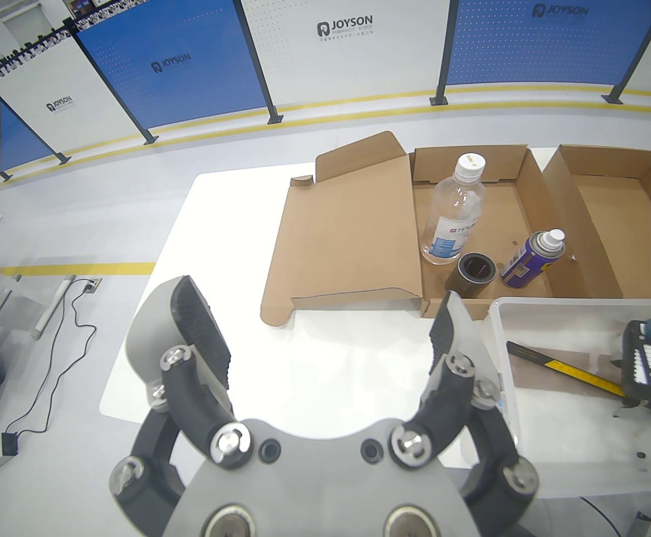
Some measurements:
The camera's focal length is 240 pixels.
camera distance: the spray can at (531, 257) less than the plastic bin at (560, 301)? Write 1 for yes and 0 for no. Answer: 0
distance from camera to the short cylinder at (473, 274) (centimetres)? Roughly is fine. Use a full sentence. Answer: Looking through the camera, the short cylinder at (473, 274) is about 35 cm away.
Which is the more faraway one, the table at (325, 347) or point (389, 101)? Use a full sentence. Answer: Of the table at (325, 347) and point (389, 101), the one sitting further away is point (389, 101).
Tell me how far into the scene point (193, 129) sits, measured from the camera. Measure in centimetres. Roughly is fine. Tell me briefly. Answer: The scene depth at point (193, 129) is 247 cm.
How far does the camera sit from point (109, 246) (centimetres)? Roughly is fine. Tell me briefly. Answer: In camera coordinates, point (109, 246) has a depth of 180 cm.
Tell me the distance from the viewpoint to point (82, 352). Measure in centimetres. Roughly is fine. Tell me briefly. Answer: The z-distance from the camera to point (82, 352) is 139 cm.
